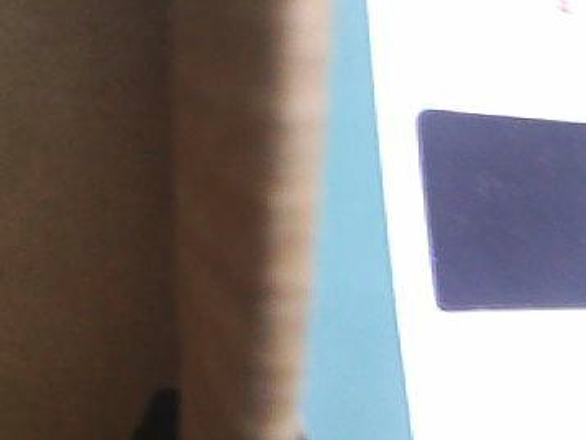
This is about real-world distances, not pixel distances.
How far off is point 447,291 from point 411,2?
0.666 ft

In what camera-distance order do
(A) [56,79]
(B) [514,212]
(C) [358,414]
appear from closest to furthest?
1. (A) [56,79]
2. (C) [358,414]
3. (B) [514,212]

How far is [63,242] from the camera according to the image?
0.566 feet

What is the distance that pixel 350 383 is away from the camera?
46.0cm

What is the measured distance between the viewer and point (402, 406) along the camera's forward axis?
1.540 feet

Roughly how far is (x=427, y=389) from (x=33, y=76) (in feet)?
1.21

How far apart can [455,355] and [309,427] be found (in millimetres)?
111

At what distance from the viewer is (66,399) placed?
0.581 ft

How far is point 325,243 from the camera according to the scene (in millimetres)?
478

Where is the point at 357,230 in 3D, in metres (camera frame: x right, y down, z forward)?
(0.038, 0.006, 0.490)

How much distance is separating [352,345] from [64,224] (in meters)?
0.31

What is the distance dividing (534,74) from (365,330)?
24.4cm

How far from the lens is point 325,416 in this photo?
448mm

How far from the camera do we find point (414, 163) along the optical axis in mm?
534

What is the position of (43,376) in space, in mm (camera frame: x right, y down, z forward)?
(-55, 35, 176)

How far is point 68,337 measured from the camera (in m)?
0.17

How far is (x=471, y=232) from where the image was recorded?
53.5 centimetres

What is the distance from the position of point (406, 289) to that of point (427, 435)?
85 mm

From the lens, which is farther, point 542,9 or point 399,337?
point 542,9

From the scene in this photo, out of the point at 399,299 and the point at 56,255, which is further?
the point at 399,299

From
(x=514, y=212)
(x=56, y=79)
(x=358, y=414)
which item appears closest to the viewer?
(x=56, y=79)

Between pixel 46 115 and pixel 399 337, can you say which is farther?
pixel 399 337

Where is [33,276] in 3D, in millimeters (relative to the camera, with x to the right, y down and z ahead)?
(-56, 12, 172)
